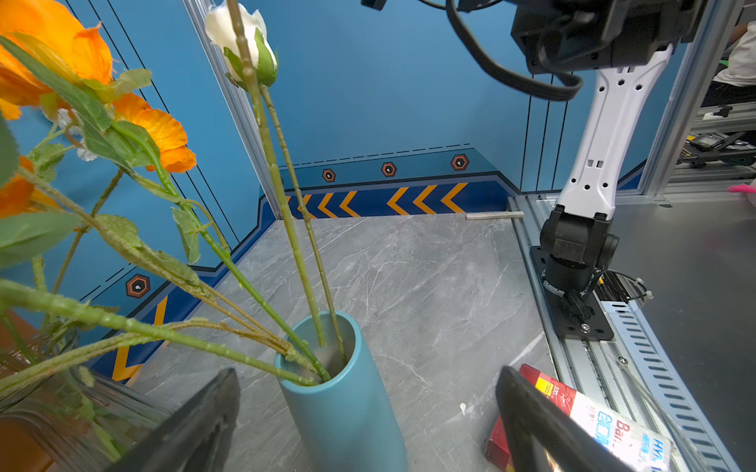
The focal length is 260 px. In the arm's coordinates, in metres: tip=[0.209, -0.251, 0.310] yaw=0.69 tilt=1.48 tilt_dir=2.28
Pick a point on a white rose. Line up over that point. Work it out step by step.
White rose: at (219, 28)
Where the gripper would land: below the picture
Offset right in the picture: about -0.092 m
Offset up in the picture: about 0.206 m
Picture right, in the arm's axes = (cos(yaw), sin(yaw)) = (cos(0.69), sin(0.69)) = (0.771, 0.637)
Picture up, in the arm's axes = (-sin(yaw), cos(yaw)) = (-0.637, 0.771)
Move = offset right * picture right + offset up * picture up = -0.092 * (0.771, 0.637) + 0.206 * (-0.637, 0.771) = (-0.202, 0.100) m
Goal = tip + move = (0.209, -0.251) + (-0.202, 0.100) = (0.007, -0.151) m
Distance to move = sqrt((-0.202)^2 + 0.100^2) = 0.225 m
Lined up before the move (within 0.02 m)? 0.225 >= 0.02, so no
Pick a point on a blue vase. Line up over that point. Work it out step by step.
Blue vase: at (342, 413)
Where the gripper would land: below the picture
Offset right in the picture: about -0.042 m
Offset up in the picture: about 0.048 m
Picture right, in the arm's axes = (cos(yaw), sin(yaw)) = (cos(0.69), sin(0.69)) = (0.771, 0.637)
Picture up, in the arm's axes = (-sin(yaw), cos(yaw)) = (-0.637, 0.771)
Move = offset right * picture right + offset up * picture up = -0.042 * (0.771, 0.637) + 0.048 * (-0.637, 0.771) = (-0.063, 0.010) m
Goal = tip + move = (0.209, -0.251) + (-0.063, 0.010) = (0.146, -0.241) m
Distance to move = sqrt((-0.063)^2 + 0.010^2) = 0.064 m
Lined up before the move (within 0.02 m)? 0.064 >= 0.02, so no
